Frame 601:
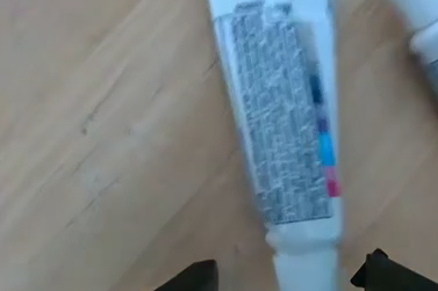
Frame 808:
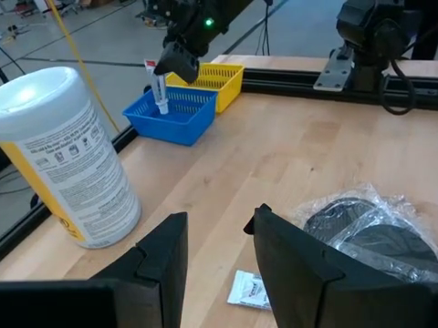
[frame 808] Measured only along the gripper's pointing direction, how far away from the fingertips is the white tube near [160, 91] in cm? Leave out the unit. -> 44.1
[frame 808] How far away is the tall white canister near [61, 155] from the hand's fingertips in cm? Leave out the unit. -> 24.2
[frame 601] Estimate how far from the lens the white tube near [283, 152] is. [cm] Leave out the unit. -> 9.3
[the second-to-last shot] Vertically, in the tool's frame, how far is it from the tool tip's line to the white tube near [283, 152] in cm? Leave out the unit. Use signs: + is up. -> +3.5
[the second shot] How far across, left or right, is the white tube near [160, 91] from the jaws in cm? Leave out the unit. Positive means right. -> -6.7
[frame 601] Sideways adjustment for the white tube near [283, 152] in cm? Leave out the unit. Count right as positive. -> -0.3
